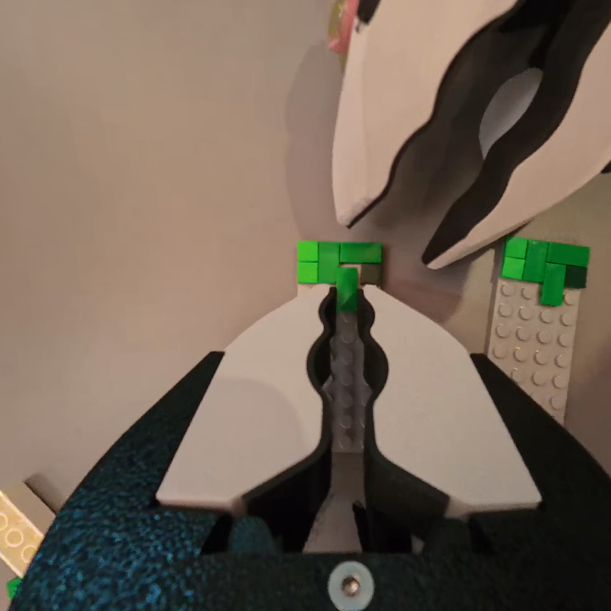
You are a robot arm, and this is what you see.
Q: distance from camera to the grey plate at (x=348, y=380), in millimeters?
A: 147 mm
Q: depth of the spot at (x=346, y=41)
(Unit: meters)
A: 0.108 m
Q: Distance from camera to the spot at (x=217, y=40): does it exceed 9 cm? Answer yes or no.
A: yes
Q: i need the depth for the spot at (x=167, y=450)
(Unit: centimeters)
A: 7.4 cm
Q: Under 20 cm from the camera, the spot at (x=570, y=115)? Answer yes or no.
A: yes
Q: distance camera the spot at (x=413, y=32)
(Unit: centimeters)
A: 8.6 cm
